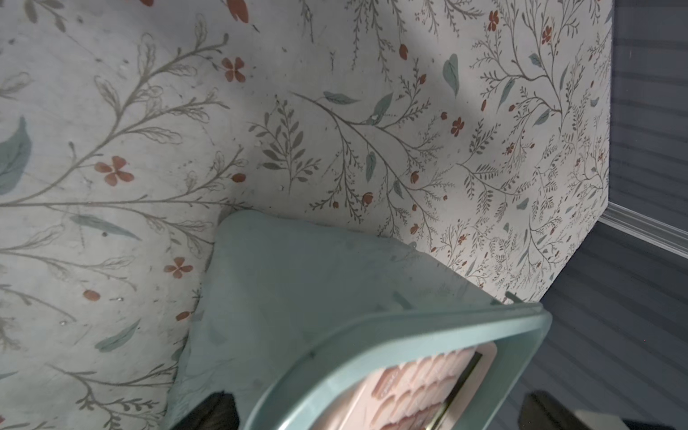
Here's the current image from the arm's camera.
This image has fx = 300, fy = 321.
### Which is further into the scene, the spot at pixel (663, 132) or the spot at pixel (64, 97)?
the spot at pixel (663, 132)

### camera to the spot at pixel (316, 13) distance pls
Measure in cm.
18.0 cm

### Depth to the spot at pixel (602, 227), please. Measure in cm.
71.5 cm

